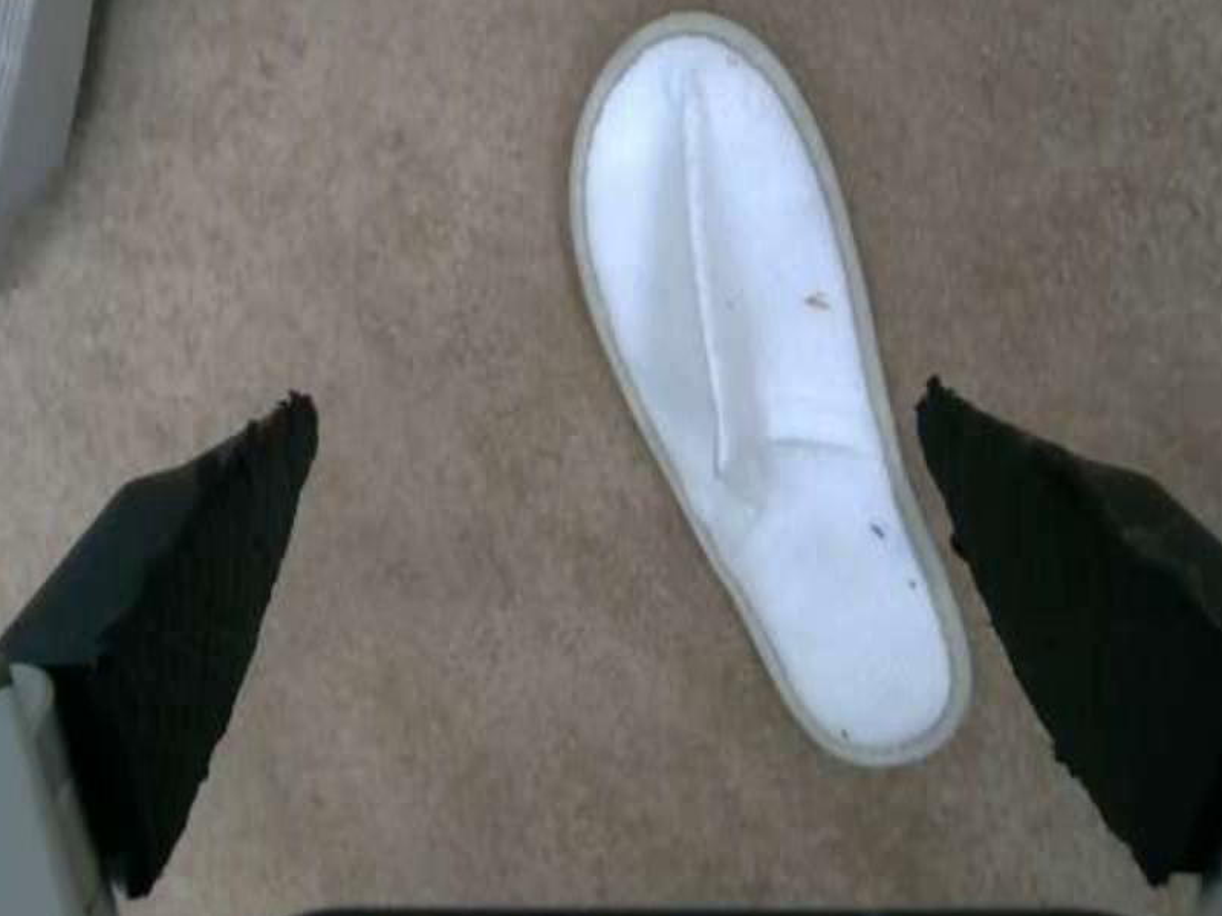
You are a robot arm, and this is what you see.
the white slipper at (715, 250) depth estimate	11 inches
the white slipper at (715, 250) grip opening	4 inches
